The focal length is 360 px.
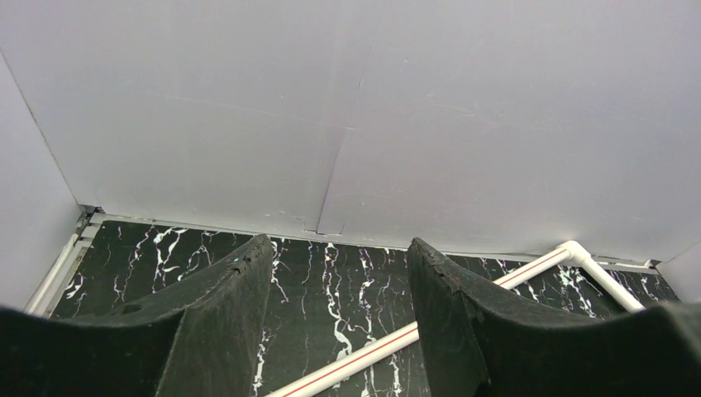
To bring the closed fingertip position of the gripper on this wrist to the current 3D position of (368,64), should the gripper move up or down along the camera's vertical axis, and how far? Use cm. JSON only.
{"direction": "up", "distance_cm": 18.2}

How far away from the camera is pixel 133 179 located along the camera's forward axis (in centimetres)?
54.3

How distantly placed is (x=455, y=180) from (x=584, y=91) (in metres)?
0.207

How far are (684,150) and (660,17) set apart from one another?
0.862ft

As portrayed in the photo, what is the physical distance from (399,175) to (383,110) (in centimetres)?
12.1

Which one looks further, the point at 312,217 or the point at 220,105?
the point at 312,217

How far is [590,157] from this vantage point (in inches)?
21.78

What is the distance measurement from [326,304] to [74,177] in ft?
1.417

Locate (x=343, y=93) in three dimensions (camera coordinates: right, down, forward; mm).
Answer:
(0, -136, 449)

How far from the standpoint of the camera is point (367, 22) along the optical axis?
1.280ft

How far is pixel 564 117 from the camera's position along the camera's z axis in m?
0.496

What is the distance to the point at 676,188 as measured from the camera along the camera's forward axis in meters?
0.618

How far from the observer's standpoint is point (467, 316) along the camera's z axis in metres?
0.077

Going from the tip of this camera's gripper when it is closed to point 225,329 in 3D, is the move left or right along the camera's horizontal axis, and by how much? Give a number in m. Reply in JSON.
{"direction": "left", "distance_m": 0.028}

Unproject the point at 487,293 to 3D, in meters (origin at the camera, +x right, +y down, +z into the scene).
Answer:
(0.035, 0.022, 0.086)

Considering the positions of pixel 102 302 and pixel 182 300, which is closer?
pixel 182 300

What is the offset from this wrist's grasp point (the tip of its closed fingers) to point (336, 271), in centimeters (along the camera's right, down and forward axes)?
(-0.9, 9.8, 44.9)

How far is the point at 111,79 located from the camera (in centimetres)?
42.7

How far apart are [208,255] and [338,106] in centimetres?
31.4

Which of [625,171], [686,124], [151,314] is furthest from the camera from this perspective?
[625,171]

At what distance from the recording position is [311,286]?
22.37 inches

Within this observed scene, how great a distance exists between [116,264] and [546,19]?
652 millimetres

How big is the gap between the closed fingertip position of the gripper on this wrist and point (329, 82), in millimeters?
332

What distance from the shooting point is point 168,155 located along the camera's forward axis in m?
0.511

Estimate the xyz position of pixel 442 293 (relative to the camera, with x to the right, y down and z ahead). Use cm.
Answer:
(2.7, 2.5, 9.6)

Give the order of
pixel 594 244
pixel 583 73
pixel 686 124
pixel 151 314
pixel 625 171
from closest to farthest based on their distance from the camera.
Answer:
1. pixel 151 314
2. pixel 583 73
3. pixel 686 124
4. pixel 625 171
5. pixel 594 244

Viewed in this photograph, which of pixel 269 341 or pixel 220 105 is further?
pixel 269 341
